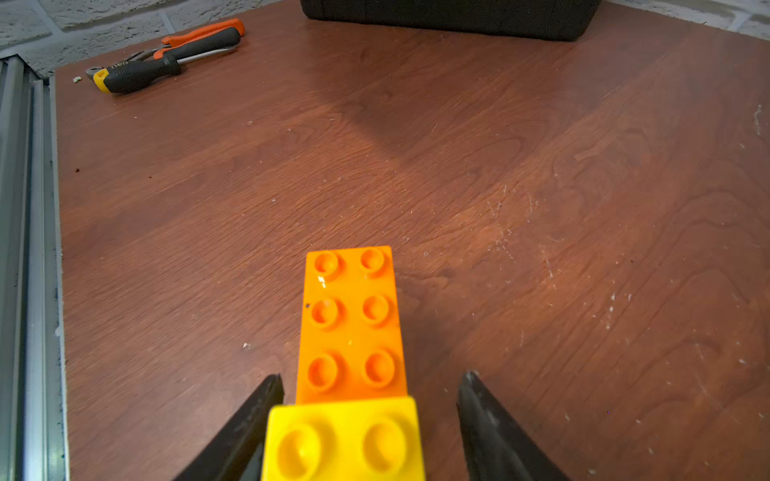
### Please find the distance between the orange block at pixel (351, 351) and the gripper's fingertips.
0.028 m.

